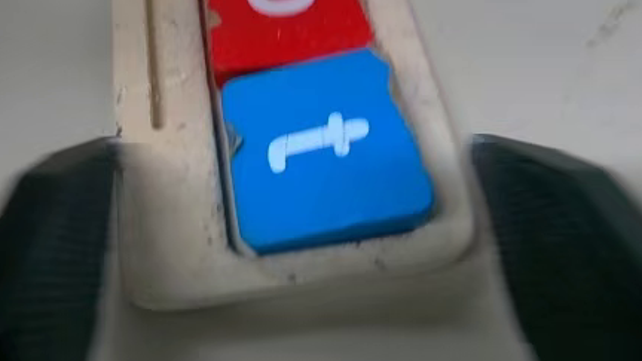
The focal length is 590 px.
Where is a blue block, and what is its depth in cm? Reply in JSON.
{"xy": [347, 177], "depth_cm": 9.5}
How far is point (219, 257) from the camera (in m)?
0.10
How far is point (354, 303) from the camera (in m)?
0.10
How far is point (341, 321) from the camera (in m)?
0.10
